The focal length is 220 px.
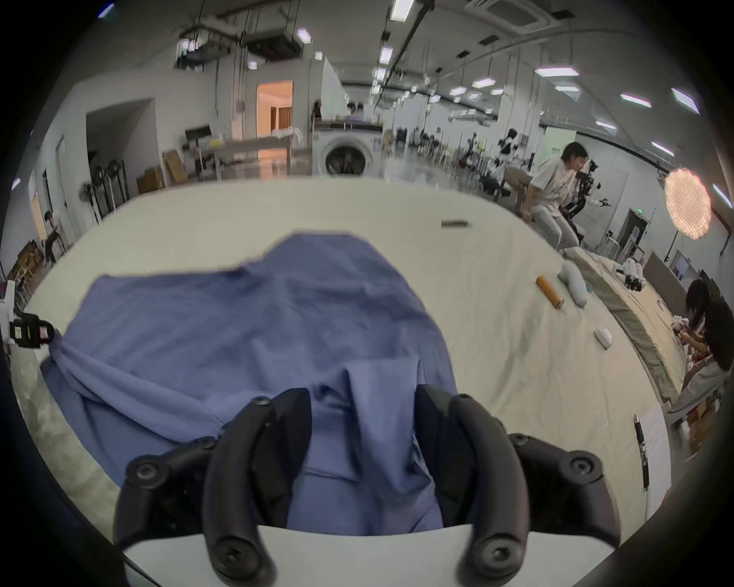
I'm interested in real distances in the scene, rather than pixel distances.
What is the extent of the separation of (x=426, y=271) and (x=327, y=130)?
1798mm

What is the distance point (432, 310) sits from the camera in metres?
0.264

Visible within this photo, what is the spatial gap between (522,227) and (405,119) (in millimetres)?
7105

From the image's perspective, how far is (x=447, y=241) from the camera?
1.363 feet

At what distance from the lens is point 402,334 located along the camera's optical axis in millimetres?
213

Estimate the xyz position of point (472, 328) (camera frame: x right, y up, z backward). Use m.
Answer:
(0.130, -0.043, -0.246)

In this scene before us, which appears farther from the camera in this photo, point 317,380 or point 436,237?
point 436,237

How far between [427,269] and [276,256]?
8.69 inches

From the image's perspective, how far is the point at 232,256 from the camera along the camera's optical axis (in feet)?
1.025

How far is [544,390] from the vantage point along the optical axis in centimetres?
18.1

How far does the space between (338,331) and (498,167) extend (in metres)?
5.056

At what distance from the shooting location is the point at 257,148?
142.9 cm

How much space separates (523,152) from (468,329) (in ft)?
24.655

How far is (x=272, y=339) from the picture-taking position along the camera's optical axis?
0.199 metres

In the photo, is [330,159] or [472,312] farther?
[330,159]

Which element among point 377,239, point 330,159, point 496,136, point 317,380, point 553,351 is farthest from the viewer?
point 496,136

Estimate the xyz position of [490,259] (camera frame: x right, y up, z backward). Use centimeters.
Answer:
(24.6, 7.0, -38.7)

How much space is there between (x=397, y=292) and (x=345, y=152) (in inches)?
74.74

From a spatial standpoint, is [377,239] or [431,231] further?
[431,231]

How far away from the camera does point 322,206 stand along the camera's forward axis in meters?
0.490

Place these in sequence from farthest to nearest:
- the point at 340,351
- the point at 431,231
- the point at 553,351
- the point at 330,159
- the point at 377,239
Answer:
the point at 330,159 > the point at 431,231 > the point at 377,239 > the point at 553,351 > the point at 340,351

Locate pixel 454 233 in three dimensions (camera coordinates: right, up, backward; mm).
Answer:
(195, 136, -452)

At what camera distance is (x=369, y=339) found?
0.209 meters
